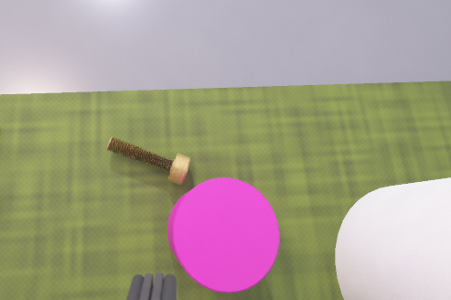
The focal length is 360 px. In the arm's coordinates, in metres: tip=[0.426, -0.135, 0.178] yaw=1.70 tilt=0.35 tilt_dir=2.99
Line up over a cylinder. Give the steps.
Cylinder: pixel (224, 235)
Where the gripper would land: (152, 261)
Error right in the picture ≈ 0.028 m
Error up in the picture ≈ 0.014 m
Picture right, in the arm's axes = (cos(yaw), sin(yaw)) = (cos(1.70), sin(1.70)) = (-0.129, 0.992)
Picture up, in the arm's axes = (-sin(yaw), cos(yaw)) = (-0.992, -0.129)
Move = error right × picture right + error up × picture up = 0.028 × (-0.129, 0.992) + 0.014 × (-0.992, -0.129) = (-0.018, 0.026) m
Goal = tip + move = (0.426, -0.135) + (-0.018, 0.026) = (0.408, -0.109) m
Length of the move = √((-0.018)² + 0.026²) = 0.032 m
Lined up before moving (within 0.02 m)? 0.032 ≥ 0.02, so no
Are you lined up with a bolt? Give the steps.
Bolt: pixel (145, 156)
Where the gripper would land: (152, 261)
Error right in the picture ≈ -0.003 m
Error up in the picture ≈ 0.052 m
Picture right, in the arm's axes = (cos(yaw), sin(yaw)) = (cos(1.70), sin(1.70)) = (-0.129, 0.992)
Picture up, in the arm's axes = (-sin(yaw), cos(yaw)) = (-0.992, -0.129)
Move = error right × picture right + error up × picture up = -0.003 × (-0.129, 0.992) + 0.052 × (-0.992, -0.129) = (-0.051, -0.010) m
Goal = tip + move = (0.426, -0.135) + (-0.051, -0.010) = (0.375, -0.145) m
Length of the move = √((-0.051)² + (-0.010)²) = 0.052 m
Lined up (within 0.02 m)? 0.052 ≥ 0.02, so no
